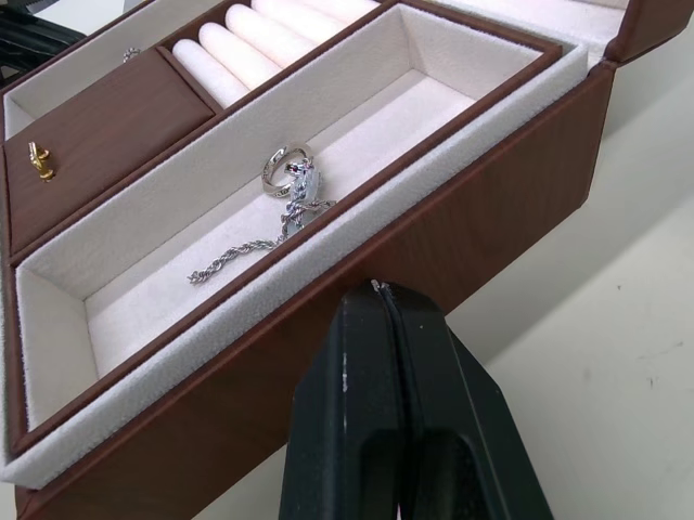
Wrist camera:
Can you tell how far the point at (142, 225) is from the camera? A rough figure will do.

about 140 millimeters

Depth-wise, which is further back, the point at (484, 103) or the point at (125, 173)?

the point at (125, 173)

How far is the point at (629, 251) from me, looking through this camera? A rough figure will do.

about 123 millimeters

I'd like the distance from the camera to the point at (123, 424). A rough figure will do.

about 85 millimeters

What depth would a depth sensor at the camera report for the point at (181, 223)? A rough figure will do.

about 148 millimeters

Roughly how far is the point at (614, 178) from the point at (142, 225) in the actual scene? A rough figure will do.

about 156 millimeters

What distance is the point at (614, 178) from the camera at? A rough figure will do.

about 137 millimeters

